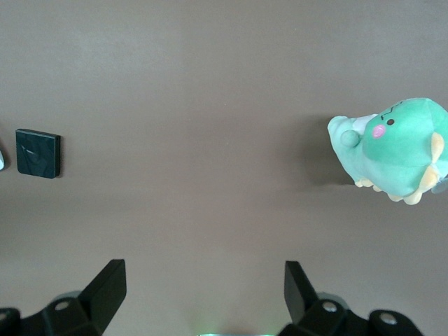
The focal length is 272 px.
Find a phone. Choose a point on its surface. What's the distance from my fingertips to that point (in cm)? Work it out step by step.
Where the fingertips would meet: pixel (207, 267), depth ≈ 16.4 cm
Phone: pixel (39, 153), depth ≈ 49.9 cm
Forward = object depth − fingertip depth = 49.9 − 16.4 = 33.5 cm
Right of the fingertips ≈ -33.6 cm
Down from the fingertips ≈ -8.8 cm
Straight-line distance = √(forward² + right² + down²) = √(33.5² + (-33.6)² + (-8.8)²) = 48.3 cm
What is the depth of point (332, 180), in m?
0.51
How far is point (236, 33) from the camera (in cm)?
44.4
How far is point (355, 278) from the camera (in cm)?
57.1
